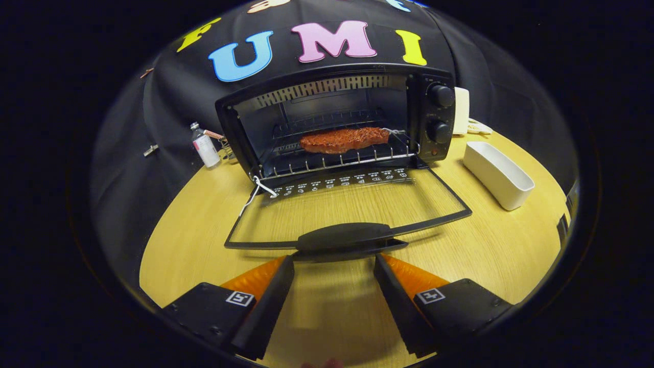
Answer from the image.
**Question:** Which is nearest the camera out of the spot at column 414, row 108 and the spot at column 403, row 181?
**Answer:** spot at column 414, row 108

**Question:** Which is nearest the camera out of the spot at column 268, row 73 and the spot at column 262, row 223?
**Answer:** spot at column 262, row 223

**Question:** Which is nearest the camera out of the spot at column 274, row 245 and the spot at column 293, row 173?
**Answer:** spot at column 274, row 245

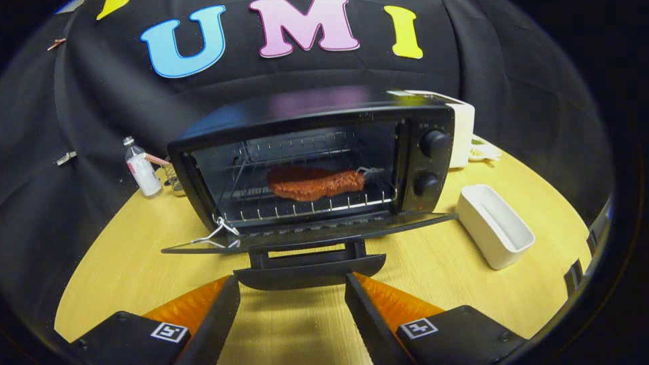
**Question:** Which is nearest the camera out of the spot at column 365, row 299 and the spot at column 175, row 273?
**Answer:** spot at column 365, row 299

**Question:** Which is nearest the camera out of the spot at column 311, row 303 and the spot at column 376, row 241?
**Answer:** spot at column 311, row 303

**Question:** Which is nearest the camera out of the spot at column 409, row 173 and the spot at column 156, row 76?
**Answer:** spot at column 409, row 173

